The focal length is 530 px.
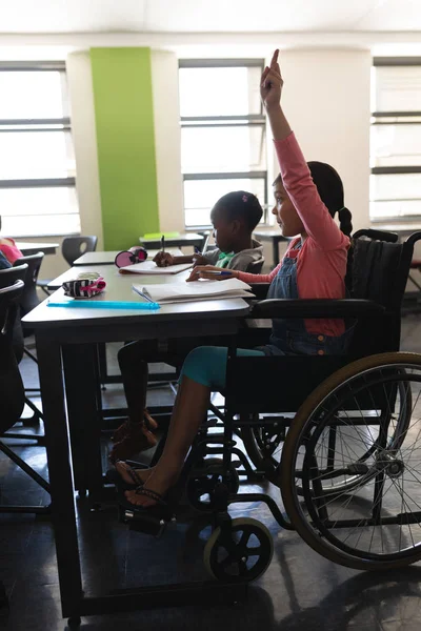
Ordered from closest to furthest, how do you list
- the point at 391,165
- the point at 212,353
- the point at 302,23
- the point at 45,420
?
the point at 45,420 < the point at 212,353 < the point at 302,23 < the point at 391,165

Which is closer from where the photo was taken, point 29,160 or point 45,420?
point 45,420

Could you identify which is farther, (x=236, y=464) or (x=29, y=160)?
(x=29, y=160)

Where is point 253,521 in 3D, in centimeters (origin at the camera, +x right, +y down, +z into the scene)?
(10, 51, 130)

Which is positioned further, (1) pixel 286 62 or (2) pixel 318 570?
(1) pixel 286 62

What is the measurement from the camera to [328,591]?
4.35 feet

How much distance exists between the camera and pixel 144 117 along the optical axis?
552cm

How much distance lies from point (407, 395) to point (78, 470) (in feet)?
3.60

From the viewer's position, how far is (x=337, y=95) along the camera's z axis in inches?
225

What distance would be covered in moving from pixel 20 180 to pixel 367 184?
3870mm

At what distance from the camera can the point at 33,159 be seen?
5.85 meters

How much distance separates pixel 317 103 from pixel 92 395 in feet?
16.2

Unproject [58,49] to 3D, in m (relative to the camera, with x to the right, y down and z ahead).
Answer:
(-1.53, -2.68, 5.32)

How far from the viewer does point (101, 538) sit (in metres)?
1.58

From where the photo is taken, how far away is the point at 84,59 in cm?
541

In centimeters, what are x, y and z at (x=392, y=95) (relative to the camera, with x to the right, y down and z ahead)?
(209, -254, 608)

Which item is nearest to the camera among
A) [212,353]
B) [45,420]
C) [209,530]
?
[45,420]

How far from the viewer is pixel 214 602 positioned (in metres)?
1.29

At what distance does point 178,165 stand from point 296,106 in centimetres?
141

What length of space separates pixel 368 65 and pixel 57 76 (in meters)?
3.37

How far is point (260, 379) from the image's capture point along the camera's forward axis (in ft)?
4.19

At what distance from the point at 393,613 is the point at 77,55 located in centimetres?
564

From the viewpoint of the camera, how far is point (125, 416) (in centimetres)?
243
